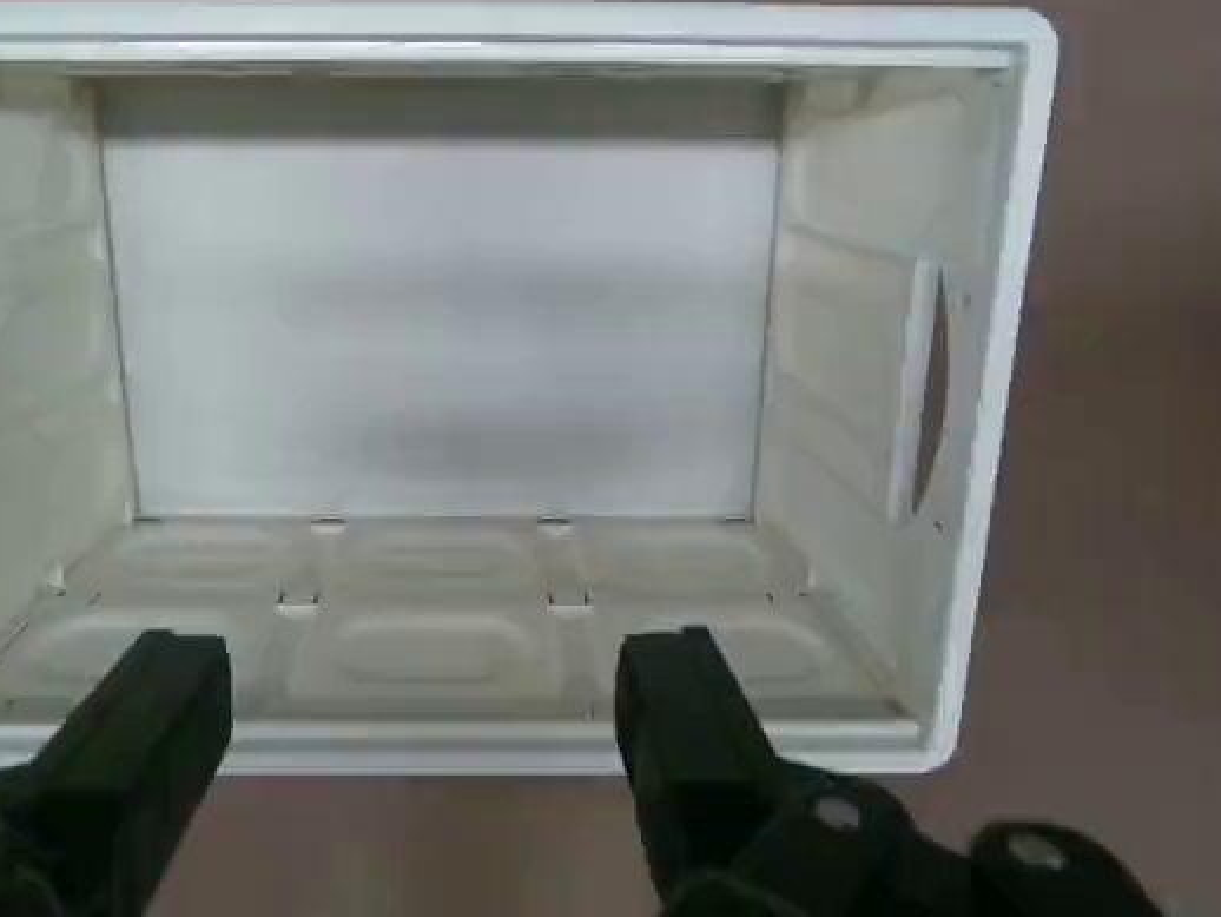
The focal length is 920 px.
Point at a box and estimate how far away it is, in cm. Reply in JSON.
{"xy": [420, 350], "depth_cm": 50.8}
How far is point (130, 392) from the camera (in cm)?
51.4
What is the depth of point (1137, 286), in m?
0.531
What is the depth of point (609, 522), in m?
0.531
